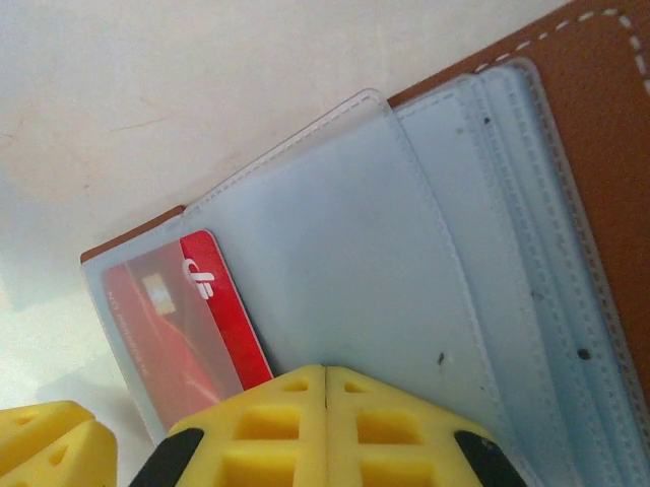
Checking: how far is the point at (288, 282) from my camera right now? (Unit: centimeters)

approximately 8.7cm

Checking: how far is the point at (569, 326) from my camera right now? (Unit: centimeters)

approximately 6.4cm

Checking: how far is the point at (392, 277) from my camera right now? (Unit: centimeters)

approximately 7.6cm

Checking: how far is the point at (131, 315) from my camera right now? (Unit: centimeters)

approximately 11.4cm

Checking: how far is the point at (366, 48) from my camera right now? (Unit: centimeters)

approximately 7.4cm

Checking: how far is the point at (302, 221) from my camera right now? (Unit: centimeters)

approximately 8.2cm

